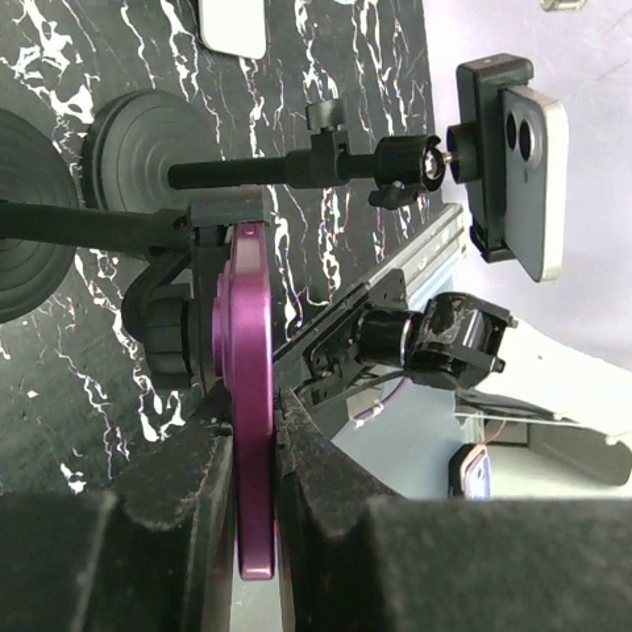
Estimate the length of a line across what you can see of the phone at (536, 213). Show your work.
Actual span ≈ 7.2 cm
Endpoints: (535, 91), (537, 280)
Span in pixels = √((537 - 535)² + (280 - 91)²) = 189 px
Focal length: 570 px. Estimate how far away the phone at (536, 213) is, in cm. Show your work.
Distance from the camera = focal length · actual span / span in pixels = 570 · 7.2 / 189 = 21.7 cm
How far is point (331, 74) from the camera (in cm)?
53.1
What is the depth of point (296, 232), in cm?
51.9
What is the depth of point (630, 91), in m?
0.604
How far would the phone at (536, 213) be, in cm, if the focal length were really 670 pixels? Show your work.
Distance from the camera = focal length · actual span / span in pixels = 670 · 7.2 / 189 = 25.5 cm
